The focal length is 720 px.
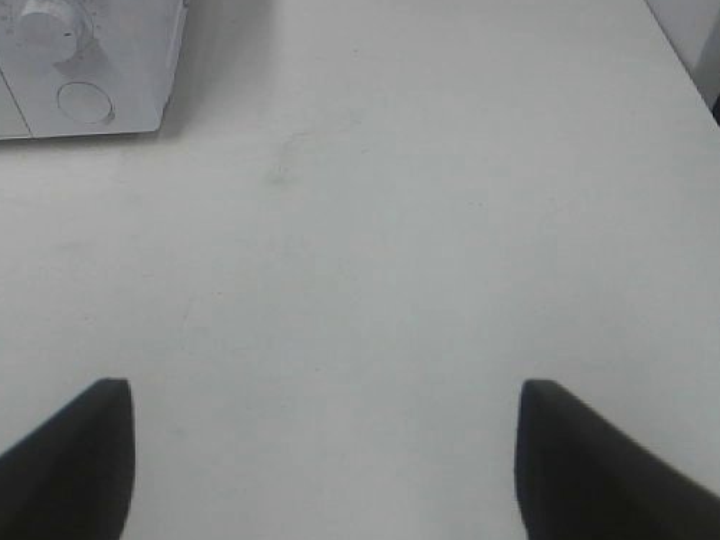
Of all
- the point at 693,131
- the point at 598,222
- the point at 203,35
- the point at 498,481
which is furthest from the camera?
the point at 203,35

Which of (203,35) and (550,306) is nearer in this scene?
(550,306)

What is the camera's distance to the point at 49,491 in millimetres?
84

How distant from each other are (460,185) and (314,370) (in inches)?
6.80

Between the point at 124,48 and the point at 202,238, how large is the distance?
0.132 metres

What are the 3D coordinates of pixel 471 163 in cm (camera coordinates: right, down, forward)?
(7.8, -7.5, 50.7)

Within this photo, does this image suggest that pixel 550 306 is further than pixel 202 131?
No

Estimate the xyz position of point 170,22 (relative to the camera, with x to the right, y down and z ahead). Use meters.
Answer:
(-0.147, -0.193, 0.549)

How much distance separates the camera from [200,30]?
2.016ft

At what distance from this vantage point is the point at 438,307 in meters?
0.430

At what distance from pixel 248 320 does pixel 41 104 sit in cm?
21.8

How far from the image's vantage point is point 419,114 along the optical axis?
1.773 feet

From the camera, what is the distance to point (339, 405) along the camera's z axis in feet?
1.286

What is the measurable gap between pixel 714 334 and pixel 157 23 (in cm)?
41.5

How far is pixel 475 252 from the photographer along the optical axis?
45.6cm

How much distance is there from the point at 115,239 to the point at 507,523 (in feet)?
0.965

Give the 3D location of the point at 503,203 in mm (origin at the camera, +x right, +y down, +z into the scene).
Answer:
(95, -44, 482)

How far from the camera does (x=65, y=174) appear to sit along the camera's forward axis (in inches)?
20.02

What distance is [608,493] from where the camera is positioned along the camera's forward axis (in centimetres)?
9.3

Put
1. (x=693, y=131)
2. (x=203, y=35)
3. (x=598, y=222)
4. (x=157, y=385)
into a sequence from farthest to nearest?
1. (x=203, y=35)
2. (x=693, y=131)
3. (x=598, y=222)
4. (x=157, y=385)

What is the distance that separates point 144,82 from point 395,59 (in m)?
0.209

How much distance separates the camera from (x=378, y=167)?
50.5cm

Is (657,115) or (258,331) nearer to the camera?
(258,331)
